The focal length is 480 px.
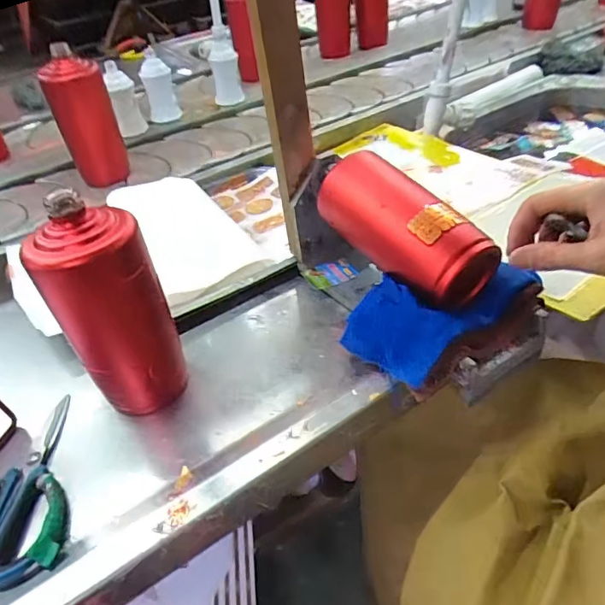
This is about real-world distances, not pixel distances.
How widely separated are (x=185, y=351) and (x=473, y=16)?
1.291 metres

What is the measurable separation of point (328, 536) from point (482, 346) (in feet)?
2.525

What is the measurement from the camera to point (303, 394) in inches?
17.06

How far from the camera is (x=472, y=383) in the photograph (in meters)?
0.397

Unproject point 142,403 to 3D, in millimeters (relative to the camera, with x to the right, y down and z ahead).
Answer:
(-139, 88, 422)

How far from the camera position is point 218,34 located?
1.411 metres

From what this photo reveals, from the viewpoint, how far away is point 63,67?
681 mm

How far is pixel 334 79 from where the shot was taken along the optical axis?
110.1 cm

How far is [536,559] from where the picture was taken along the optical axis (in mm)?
379

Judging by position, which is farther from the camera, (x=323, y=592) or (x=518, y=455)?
(x=323, y=592)

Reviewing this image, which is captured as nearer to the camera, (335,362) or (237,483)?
(237,483)

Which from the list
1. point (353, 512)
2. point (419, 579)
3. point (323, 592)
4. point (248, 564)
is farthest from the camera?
point (353, 512)

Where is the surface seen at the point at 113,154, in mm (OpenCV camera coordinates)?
(-308, -242, 790)

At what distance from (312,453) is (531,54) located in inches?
43.76

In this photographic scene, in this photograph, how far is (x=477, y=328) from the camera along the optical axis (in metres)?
0.408

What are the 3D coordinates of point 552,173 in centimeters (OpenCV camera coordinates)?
(35.4, -18.3, 68.6)

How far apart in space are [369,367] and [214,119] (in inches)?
28.03

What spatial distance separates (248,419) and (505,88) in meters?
0.942

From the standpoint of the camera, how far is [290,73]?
0.444 metres

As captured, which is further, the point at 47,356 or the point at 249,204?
the point at 249,204

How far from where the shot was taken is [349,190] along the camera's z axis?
461 mm

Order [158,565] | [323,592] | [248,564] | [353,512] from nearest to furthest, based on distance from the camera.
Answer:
[158,565], [248,564], [323,592], [353,512]

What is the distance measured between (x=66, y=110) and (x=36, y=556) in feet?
2.066
